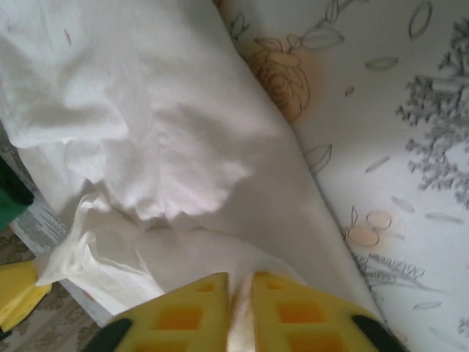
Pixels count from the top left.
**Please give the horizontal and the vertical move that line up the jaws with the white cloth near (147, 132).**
39 millimetres left; 36 millimetres up

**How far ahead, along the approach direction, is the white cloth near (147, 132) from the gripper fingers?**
51 millimetres

